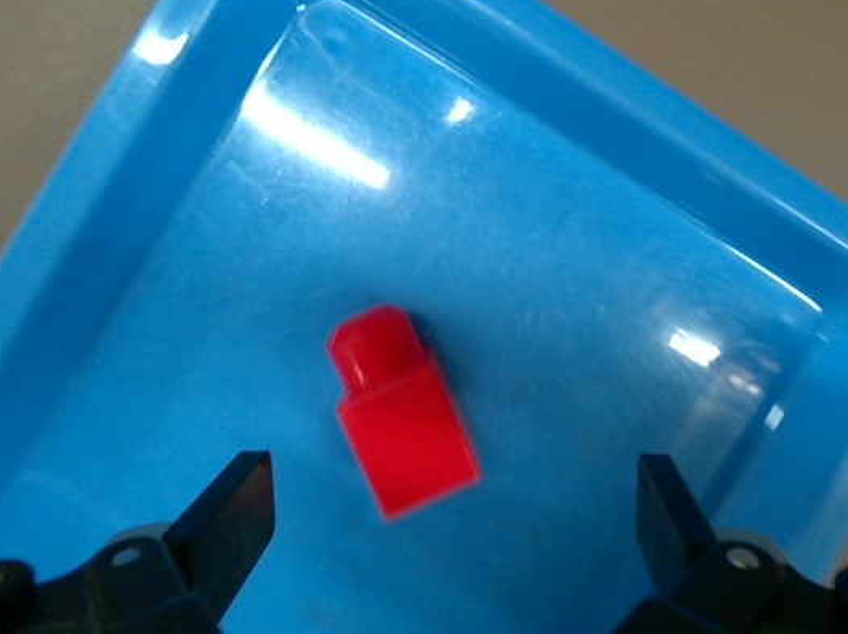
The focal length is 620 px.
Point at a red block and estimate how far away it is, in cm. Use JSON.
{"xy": [401, 413], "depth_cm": 18.2}
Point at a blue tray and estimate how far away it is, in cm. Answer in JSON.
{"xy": [617, 80], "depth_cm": 18.1}
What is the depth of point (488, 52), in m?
0.189
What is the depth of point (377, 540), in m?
0.214
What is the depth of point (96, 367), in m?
0.199
